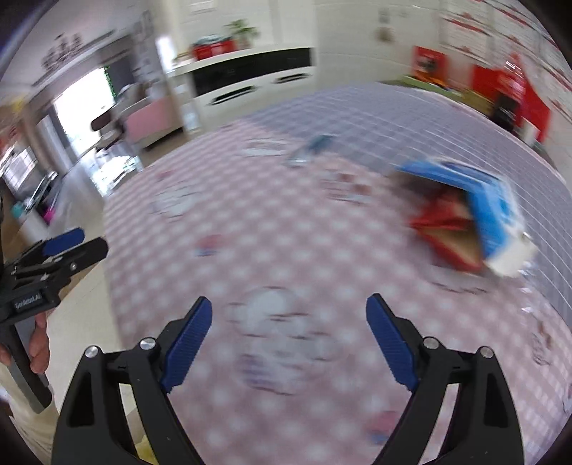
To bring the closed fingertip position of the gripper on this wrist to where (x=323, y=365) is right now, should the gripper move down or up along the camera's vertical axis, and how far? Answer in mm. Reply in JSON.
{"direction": "down", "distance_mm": 48}

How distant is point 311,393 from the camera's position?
118mm

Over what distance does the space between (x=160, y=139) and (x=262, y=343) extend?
3176 mm

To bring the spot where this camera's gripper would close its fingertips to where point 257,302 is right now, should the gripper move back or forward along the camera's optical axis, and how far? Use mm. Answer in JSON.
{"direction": "forward", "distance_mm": 36}

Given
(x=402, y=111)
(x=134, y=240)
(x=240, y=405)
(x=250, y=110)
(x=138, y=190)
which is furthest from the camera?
(x=250, y=110)

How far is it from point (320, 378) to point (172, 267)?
0.542 feet

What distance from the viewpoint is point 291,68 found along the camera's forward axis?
1.08m

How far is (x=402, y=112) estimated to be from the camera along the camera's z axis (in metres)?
0.40

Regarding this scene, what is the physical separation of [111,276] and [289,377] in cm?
22.2

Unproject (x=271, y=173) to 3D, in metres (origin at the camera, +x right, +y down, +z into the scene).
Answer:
(-0.020, -0.084, 0.269)

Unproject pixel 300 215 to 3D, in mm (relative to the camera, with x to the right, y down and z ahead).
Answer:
(13, -25, 218)

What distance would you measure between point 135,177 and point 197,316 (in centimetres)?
36.1

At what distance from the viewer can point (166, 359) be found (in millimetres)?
61

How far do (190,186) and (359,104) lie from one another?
0.42 m

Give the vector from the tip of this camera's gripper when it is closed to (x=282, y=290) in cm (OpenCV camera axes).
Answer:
(-0.5, 0.3, 4.0)

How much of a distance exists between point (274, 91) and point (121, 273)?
1327 millimetres

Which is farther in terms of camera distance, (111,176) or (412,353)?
(111,176)

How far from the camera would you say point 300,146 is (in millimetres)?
307

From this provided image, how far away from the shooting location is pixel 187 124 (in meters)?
1.25

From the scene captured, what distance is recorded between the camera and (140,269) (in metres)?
0.20

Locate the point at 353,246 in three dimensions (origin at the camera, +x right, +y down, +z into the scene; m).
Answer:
(0.058, 0.006, 0.188)

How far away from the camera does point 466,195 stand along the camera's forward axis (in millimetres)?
134

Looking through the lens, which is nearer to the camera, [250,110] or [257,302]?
[257,302]

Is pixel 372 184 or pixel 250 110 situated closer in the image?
pixel 372 184

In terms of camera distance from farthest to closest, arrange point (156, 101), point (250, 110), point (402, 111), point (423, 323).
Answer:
point (156, 101)
point (250, 110)
point (402, 111)
point (423, 323)

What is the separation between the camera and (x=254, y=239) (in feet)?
0.67

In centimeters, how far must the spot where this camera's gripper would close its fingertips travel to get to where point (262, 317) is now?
4.0
